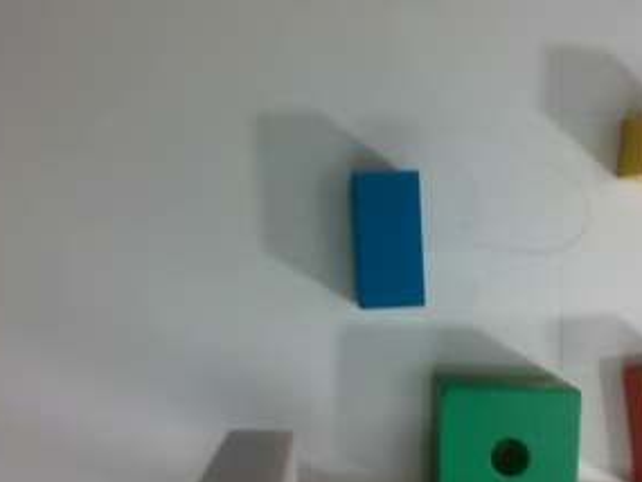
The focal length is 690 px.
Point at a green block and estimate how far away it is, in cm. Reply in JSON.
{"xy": [505, 447], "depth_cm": 32.8}
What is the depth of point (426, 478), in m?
0.331
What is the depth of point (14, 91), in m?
0.324
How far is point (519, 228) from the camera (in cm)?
32.7
